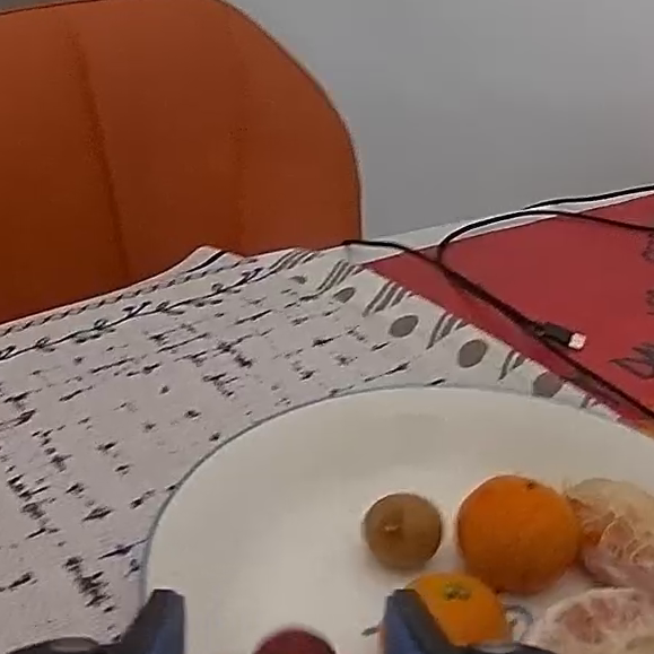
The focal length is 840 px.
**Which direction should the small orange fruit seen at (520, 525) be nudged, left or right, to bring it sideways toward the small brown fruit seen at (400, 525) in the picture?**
Left.

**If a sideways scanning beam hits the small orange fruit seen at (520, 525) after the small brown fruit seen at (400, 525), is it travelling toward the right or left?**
Right.

